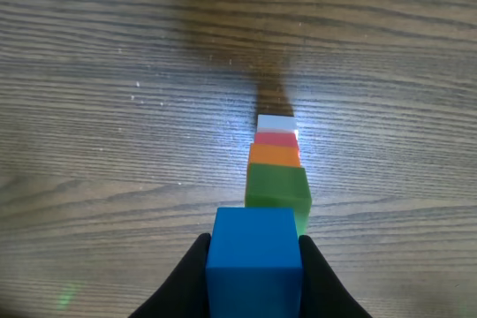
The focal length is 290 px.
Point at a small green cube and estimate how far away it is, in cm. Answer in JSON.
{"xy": [276, 182], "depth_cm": 12.8}
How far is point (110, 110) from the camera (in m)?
0.206
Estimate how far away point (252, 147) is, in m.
0.153
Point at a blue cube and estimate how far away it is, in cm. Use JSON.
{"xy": [253, 268], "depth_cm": 7.5}
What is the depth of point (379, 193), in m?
0.229
